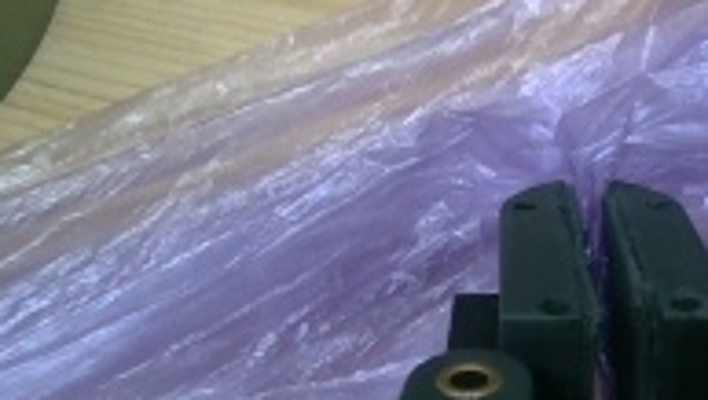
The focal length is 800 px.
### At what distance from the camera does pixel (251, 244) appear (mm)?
121 mm

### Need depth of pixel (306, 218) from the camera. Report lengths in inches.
4.8 in

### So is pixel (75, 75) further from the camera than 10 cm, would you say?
yes

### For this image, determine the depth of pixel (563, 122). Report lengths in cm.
12.1 cm

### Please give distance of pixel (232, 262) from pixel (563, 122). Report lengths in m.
0.054 m

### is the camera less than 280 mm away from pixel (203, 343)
yes

